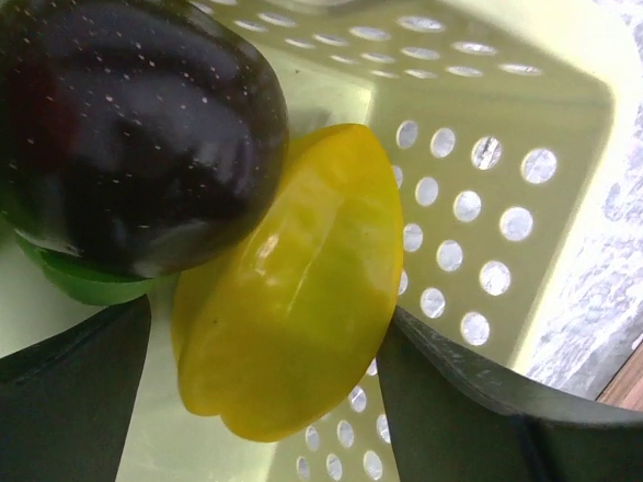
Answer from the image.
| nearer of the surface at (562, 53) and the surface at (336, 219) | surface at (562, 53) |
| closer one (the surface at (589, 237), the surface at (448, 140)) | surface at (448, 140) |
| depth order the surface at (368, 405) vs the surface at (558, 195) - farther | surface at (368, 405) |
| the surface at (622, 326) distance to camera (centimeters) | 33 |
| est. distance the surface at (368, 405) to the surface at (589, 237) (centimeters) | 18 |
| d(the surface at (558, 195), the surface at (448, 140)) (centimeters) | 4 |
